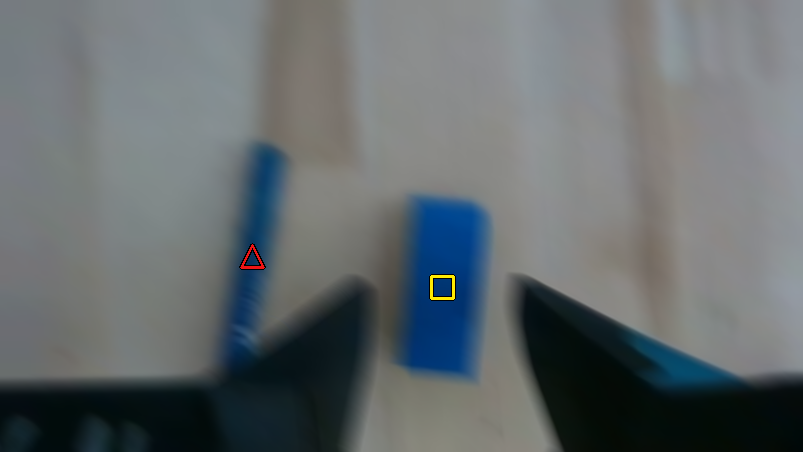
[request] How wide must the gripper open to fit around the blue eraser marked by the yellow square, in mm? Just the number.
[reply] 21
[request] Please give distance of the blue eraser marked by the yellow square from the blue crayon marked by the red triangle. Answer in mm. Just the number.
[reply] 58
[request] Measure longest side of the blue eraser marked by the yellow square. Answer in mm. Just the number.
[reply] 50
